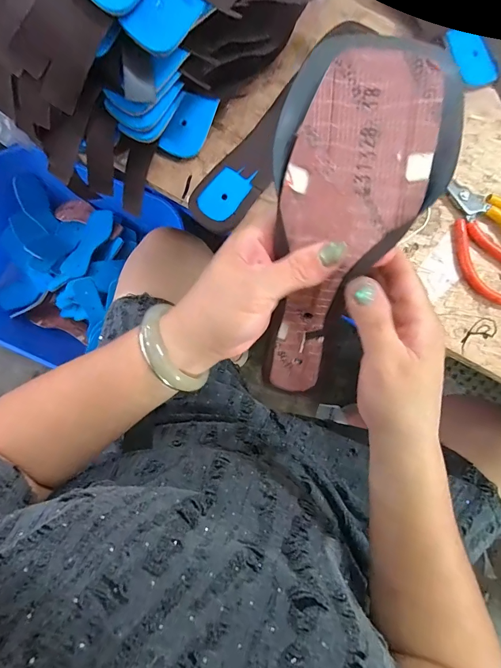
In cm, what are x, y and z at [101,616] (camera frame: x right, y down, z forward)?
(-7.0, 13.2, 16.8)

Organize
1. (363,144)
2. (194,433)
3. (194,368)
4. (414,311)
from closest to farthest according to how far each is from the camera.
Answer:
(363,144) → (414,311) → (194,368) → (194,433)

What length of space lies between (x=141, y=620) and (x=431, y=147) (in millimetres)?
297

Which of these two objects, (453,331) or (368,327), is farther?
(453,331)

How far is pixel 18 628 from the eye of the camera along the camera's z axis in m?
0.16

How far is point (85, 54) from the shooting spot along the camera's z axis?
28.8cm

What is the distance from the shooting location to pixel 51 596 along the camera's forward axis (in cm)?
16.8

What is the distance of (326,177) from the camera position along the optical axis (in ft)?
0.69

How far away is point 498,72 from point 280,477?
0.50m

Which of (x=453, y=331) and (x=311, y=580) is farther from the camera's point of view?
(x=453, y=331)

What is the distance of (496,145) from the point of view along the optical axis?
392 mm

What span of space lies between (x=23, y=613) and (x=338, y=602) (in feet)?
0.57

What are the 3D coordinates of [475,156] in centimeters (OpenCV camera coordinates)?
(24.6, -19.4, 39.2)

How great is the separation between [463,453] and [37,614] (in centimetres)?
52.9

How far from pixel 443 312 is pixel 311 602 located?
279mm

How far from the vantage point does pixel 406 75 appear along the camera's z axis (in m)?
0.20

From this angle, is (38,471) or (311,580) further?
(38,471)

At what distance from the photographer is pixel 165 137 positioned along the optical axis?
1.240 ft

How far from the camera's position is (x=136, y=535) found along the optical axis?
0.20 metres

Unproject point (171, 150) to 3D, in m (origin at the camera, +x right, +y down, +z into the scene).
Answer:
(-0.085, -0.196, 0.383)

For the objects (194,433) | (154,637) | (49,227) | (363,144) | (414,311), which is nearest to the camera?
(154,637)

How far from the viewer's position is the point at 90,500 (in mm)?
214

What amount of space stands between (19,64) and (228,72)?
192 mm
